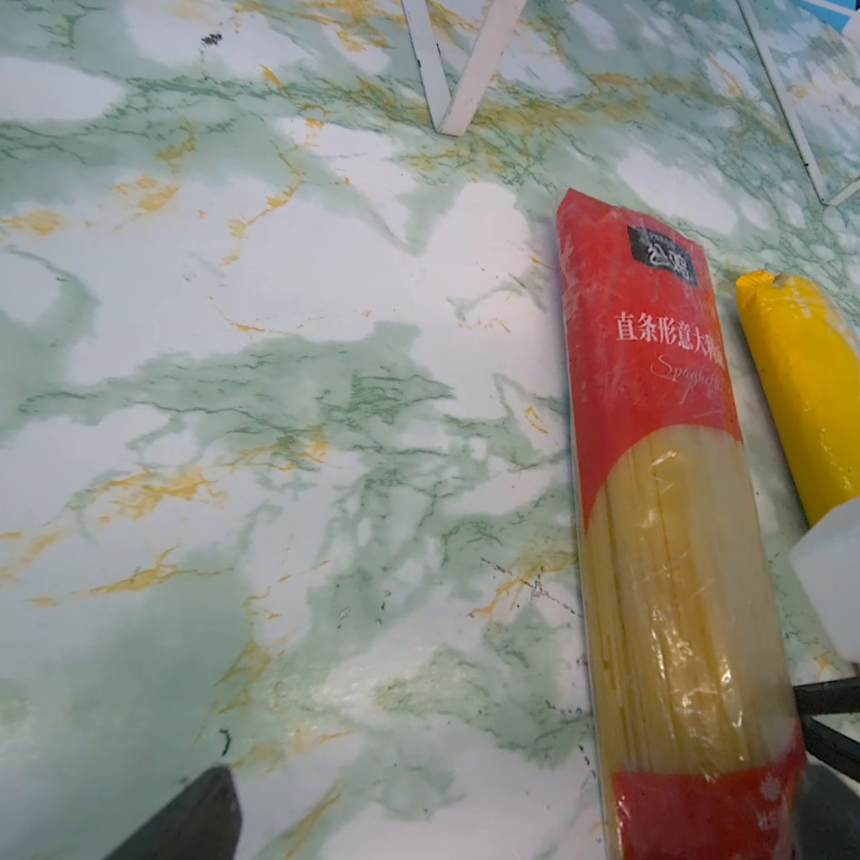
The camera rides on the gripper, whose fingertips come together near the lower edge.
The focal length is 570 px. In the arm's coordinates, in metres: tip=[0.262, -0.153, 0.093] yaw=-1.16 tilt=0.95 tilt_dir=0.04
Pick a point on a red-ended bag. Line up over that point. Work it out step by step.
Red-ended bag: at (667, 527)
Spot straight below the gripper: (378, 766)
Offset right in the image ≈ 0.082 m
Offset up in the image ≈ 0.067 m
Image right, in the arm's axes = (cos(yaw), sin(yaw)) = (cos(-1.16), sin(-1.16)) = (0.399, -0.917)
Image up, in the arm's axes = (-sin(yaw), cos(yaw)) = (0.917, 0.399)
Move = offset right × image right + offset up × image up = 0.082 × (0.399, -0.917) + 0.067 × (0.917, 0.399) = (0.094, -0.048) m
Target = tip + move = (0.262, -0.153) + (0.094, -0.048) = (0.356, -0.201) m
Distance to move = √(0.094² + (-0.048)²) = 0.106 m
Already lined up (within 0.02 m)? 0.106 ≥ 0.02, so no
